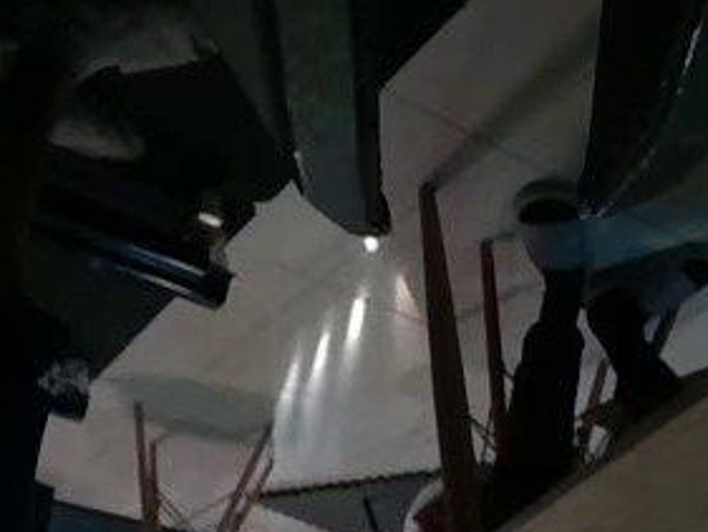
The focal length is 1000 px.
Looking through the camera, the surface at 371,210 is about 10.2 cm away.
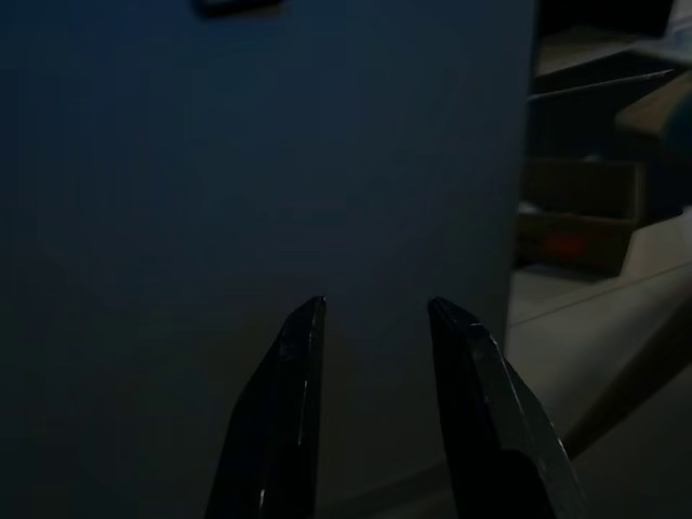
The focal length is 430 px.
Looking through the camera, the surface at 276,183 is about 37.2 cm away.
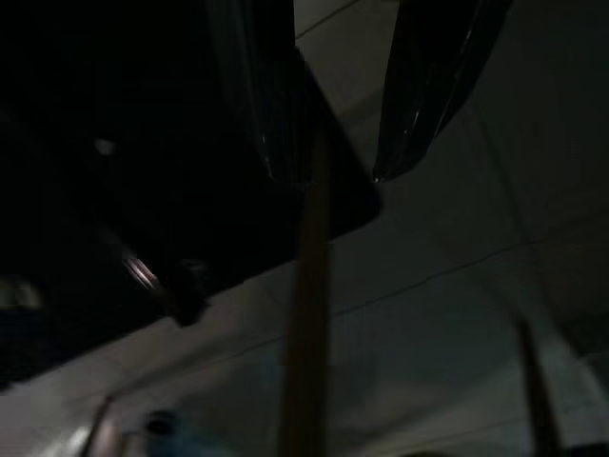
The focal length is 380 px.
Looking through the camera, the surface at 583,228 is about 82.6 cm away.
